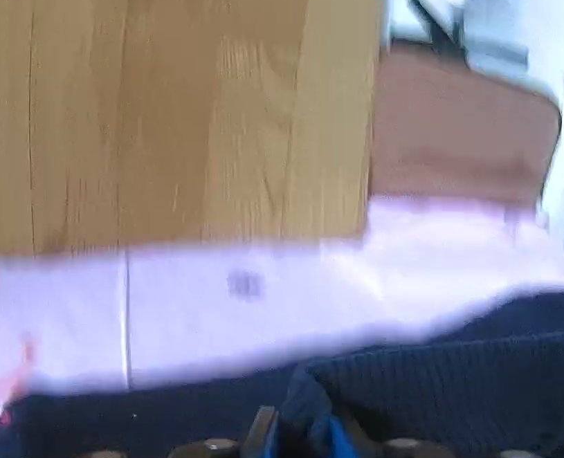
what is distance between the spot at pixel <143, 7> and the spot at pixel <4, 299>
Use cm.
30.4 centimetres.
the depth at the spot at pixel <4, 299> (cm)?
39.8 centimetres.
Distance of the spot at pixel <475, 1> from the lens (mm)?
578 millimetres.
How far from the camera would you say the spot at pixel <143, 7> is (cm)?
46.9 centimetres.
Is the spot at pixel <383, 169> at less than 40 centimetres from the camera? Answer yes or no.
No.
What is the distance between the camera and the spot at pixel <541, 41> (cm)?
67.6 centimetres.
